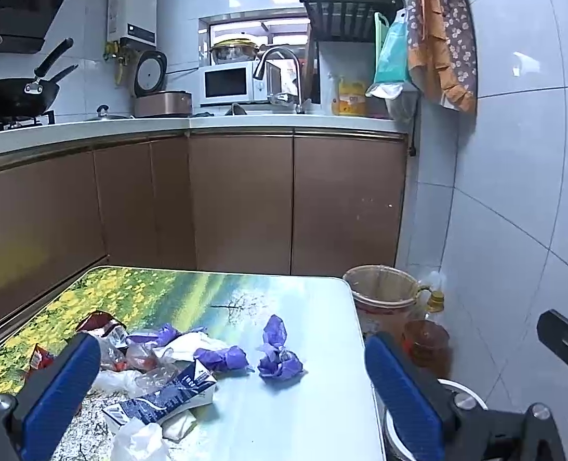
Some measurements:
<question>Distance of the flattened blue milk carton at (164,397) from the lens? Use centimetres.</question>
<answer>roughly 29.1 cm</answer>
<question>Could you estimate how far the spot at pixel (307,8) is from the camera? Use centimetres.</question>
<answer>roughly 111.0 cm</answer>
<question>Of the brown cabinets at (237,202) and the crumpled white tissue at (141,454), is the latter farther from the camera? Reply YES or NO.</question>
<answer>NO</answer>
